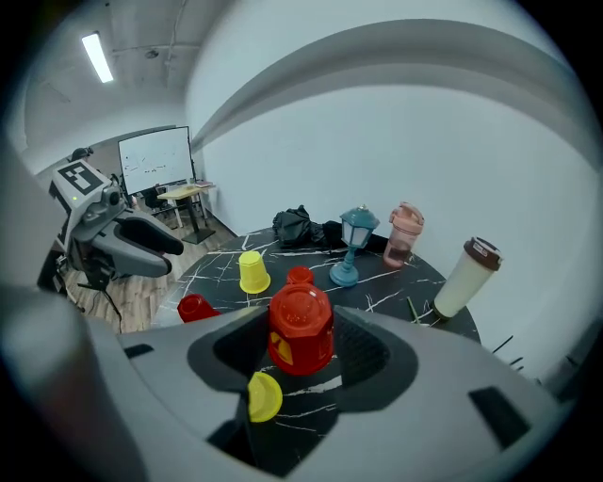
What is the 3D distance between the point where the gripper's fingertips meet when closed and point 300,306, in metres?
0.007

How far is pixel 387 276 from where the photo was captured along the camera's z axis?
361 millimetres

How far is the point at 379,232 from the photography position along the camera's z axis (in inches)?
22.15

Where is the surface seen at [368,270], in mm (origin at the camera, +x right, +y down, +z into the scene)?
(197, 93, 382)

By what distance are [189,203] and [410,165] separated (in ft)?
7.826

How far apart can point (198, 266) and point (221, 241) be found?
1663 millimetres

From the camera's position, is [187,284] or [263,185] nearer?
[187,284]

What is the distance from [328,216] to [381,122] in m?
0.481

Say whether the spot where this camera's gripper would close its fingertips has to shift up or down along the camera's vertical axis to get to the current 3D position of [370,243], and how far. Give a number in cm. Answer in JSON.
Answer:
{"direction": "up", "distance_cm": 3.7}

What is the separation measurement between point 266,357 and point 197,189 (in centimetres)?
202.9

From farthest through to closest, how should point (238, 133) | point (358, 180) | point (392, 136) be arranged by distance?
point (238, 133) > point (358, 180) > point (392, 136)

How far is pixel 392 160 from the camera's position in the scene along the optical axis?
42.8 centimetres

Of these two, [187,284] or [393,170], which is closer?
[187,284]

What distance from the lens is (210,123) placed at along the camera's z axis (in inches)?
47.06

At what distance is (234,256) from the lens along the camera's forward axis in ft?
1.369

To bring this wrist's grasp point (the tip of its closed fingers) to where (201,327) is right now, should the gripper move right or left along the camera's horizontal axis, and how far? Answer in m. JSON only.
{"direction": "left", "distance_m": 0.050}

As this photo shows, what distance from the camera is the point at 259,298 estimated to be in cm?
29.3

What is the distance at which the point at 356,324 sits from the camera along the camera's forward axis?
0.078m

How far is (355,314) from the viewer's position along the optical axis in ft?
0.290

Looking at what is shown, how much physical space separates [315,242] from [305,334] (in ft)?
1.317

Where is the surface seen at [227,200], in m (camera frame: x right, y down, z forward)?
(-0.943, -0.498, 1.680)

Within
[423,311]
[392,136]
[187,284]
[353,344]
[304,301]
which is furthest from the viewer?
[392,136]

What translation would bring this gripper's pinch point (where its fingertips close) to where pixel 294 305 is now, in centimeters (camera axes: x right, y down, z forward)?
(0.2, 0.1, 0.2)

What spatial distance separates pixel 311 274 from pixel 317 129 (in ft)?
2.191

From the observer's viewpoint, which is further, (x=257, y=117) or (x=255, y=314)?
(x=257, y=117)

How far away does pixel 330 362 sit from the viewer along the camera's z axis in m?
0.184

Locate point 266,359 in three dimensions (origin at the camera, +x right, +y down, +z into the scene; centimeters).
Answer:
(-5.6, 19.7, 18.8)
